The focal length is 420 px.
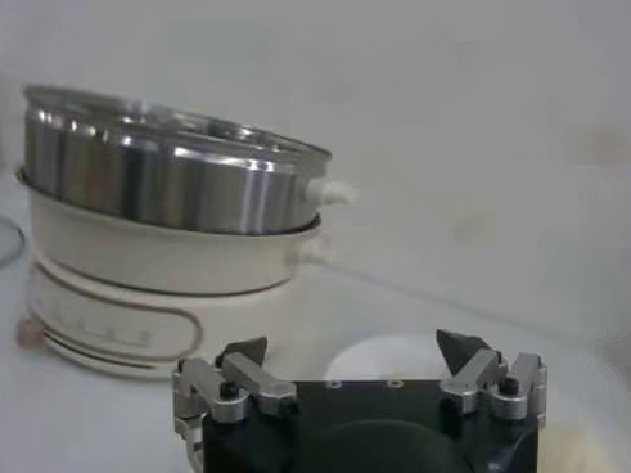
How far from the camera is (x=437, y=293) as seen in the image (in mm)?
716

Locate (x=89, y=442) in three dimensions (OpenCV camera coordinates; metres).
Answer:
(-0.155, 0.141, 0.292)

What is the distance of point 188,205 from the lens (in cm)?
28.7

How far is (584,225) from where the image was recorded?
0.640 m

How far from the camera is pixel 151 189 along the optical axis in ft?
0.921

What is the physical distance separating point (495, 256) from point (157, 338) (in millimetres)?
552

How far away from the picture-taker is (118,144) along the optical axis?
0.897 feet

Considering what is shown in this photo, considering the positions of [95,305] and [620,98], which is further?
[620,98]

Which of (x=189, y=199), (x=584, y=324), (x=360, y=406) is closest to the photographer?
(x=360, y=406)

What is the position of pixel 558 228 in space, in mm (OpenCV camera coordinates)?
(385, -13, 651)

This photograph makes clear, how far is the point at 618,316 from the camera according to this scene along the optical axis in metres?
0.645

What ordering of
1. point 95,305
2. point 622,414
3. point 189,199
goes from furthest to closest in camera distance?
point 622,414 > point 95,305 > point 189,199

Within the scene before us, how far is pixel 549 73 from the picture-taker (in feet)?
2.043

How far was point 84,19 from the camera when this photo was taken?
806 millimetres

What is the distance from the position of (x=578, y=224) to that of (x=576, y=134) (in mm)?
138

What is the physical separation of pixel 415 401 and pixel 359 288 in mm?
563

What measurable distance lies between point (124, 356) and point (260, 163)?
179 mm

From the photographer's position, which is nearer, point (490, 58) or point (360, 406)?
point (360, 406)

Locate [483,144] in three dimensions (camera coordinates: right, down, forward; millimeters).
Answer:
(268, -146, 662)

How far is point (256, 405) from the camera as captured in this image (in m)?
0.153

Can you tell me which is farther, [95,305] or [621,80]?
[621,80]

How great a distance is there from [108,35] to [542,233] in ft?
2.764
